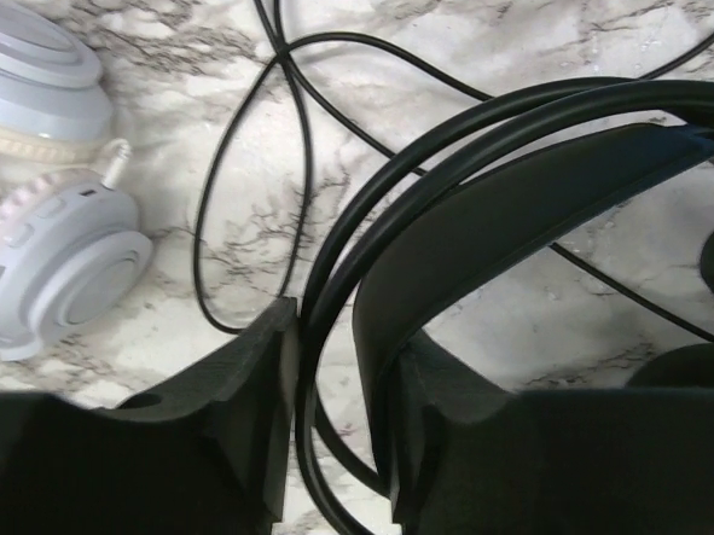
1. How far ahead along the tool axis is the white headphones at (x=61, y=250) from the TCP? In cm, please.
Around 5.0 cm.
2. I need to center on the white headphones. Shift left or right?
Left.
